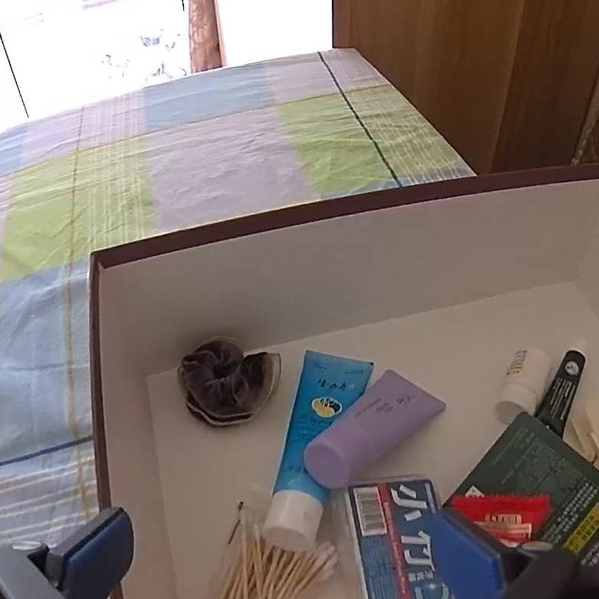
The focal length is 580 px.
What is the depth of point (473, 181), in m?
0.314
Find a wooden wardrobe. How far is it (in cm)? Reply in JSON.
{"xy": [480, 18], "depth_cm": 66.5}
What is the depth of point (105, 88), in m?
2.126
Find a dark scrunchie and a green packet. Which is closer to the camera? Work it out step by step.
Dark scrunchie: pixel (227, 384), depth ≈ 34.6 cm
Green packet: pixel (564, 496), depth ≈ 28.7 cm
Compare the depths: 28.7 < 34.6
Closer: green packet
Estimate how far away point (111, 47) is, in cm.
234.3
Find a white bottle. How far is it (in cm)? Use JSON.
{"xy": [522, 384], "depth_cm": 34.0}
